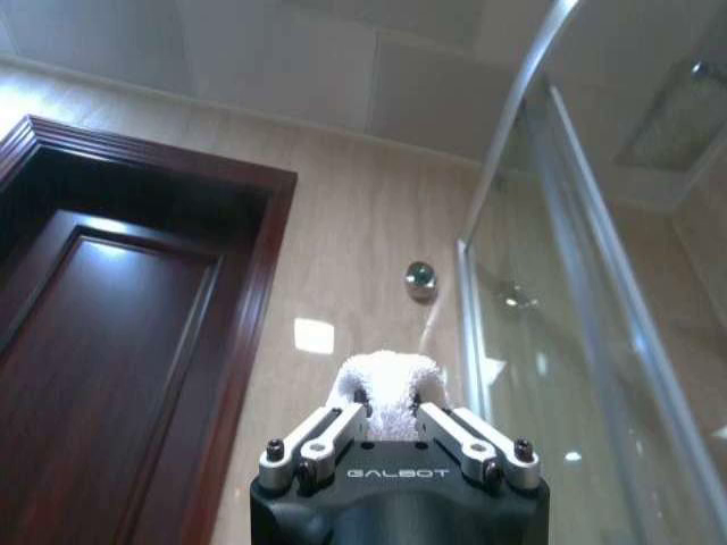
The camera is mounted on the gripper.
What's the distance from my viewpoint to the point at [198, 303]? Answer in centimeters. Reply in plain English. The point at [198, 303] sits 105.5 centimeters from the camera.
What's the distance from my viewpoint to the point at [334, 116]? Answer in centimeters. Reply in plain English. The point at [334, 116] sits 133.4 centimeters from the camera.
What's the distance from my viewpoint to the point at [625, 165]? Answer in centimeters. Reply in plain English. The point at [625, 165] sits 120.6 centimeters from the camera.
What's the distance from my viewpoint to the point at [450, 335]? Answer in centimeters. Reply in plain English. The point at [450, 335] sits 99.0 centimeters from the camera.
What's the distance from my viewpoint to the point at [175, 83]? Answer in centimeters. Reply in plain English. The point at [175, 83] sits 130.5 centimeters from the camera.
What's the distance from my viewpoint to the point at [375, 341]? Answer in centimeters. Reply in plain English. The point at [375, 341] sits 95.1 centimeters from the camera.
